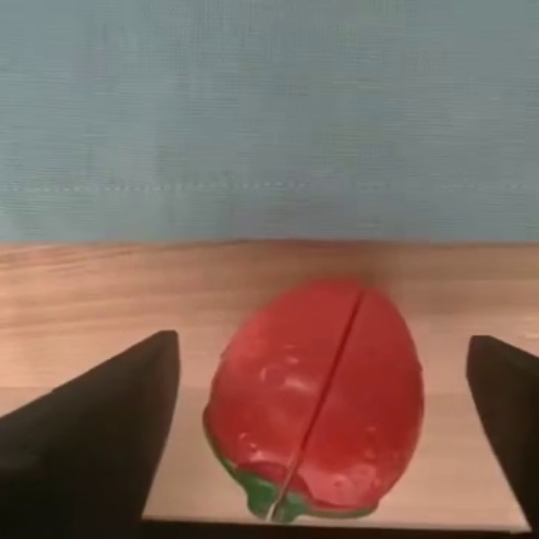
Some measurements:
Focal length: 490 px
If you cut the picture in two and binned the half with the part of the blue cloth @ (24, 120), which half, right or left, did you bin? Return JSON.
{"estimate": "left"}
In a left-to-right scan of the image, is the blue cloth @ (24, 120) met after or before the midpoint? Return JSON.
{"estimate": "before"}
